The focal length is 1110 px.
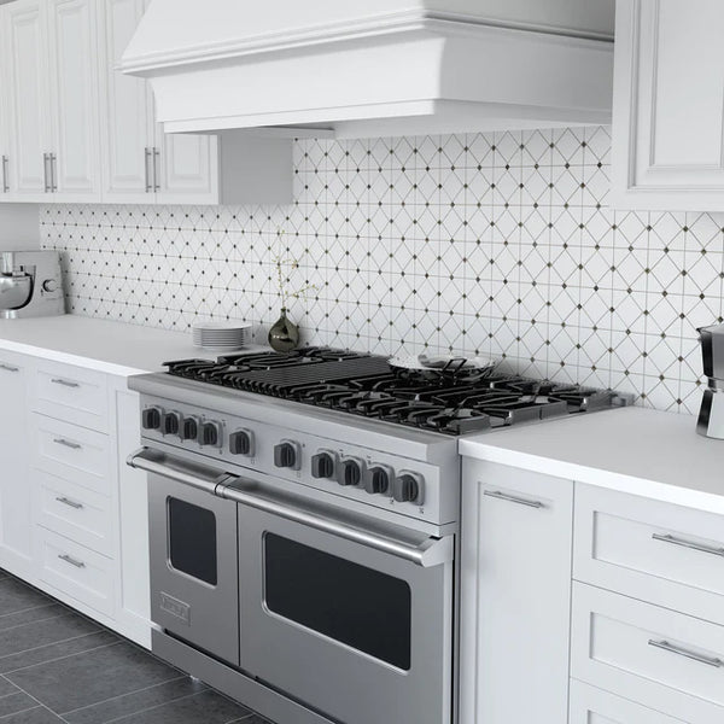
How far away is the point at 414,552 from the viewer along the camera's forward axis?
2.44 meters

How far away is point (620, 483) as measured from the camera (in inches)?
85.2

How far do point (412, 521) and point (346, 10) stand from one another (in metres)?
1.16

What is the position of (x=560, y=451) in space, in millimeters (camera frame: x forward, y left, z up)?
(2346, -418, -189)

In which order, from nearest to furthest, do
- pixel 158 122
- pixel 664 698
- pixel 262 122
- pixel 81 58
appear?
pixel 664 698 < pixel 262 122 < pixel 158 122 < pixel 81 58

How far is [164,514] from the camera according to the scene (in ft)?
10.8

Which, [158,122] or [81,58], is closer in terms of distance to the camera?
[158,122]

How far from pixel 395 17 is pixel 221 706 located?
6.50ft

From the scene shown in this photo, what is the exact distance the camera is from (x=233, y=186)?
3635 millimetres

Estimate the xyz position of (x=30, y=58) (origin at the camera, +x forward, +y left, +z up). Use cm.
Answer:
(440, 131, 120)

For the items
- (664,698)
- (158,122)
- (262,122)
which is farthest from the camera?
(158,122)

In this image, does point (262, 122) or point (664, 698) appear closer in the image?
point (664, 698)

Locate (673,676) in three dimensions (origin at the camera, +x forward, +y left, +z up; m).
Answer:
(2.15, -0.60, -0.61)

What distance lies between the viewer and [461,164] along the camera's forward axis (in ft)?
10.6

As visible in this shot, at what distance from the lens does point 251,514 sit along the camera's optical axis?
2951 mm

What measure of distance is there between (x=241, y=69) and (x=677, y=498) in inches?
63.7

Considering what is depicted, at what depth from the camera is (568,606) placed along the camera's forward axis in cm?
231

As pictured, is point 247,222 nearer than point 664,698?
No

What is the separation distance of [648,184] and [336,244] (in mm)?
1431

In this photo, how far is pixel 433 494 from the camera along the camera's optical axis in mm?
2453

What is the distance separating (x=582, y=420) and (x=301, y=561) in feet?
2.59

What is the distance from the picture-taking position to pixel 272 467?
2.88 m

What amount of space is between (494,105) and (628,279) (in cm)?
61
